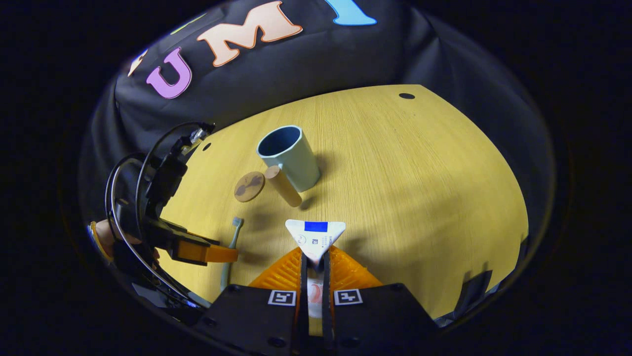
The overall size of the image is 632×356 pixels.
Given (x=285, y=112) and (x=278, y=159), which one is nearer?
(x=278, y=159)

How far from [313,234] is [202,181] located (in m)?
0.46

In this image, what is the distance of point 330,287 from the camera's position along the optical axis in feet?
0.26

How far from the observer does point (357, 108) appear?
15.11 inches

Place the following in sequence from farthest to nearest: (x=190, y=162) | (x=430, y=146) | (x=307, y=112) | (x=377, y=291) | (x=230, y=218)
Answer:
(x=190, y=162), (x=307, y=112), (x=230, y=218), (x=430, y=146), (x=377, y=291)

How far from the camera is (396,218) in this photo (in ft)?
0.62

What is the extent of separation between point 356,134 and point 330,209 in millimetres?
192

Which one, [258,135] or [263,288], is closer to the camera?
[263,288]

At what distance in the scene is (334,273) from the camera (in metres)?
0.10

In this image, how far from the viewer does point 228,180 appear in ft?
1.19

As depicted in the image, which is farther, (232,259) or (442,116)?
(442,116)

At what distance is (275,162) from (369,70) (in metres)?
0.53

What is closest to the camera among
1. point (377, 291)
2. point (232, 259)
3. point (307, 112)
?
point (377, 291)

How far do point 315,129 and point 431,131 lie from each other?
0.28 meters

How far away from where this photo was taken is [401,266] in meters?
0.15

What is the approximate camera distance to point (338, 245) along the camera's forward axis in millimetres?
194

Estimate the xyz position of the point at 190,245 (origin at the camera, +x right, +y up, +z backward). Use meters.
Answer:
(-0.154, -0.089, -0.132)

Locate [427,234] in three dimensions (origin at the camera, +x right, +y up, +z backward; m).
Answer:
(0.148, -0.079, -0.161)

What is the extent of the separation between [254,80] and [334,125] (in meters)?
0.36

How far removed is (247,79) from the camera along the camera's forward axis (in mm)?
402

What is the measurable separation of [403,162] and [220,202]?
394mm

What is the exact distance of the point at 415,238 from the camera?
0.540 ft

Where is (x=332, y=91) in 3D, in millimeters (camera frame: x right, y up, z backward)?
(61, 382, -500)
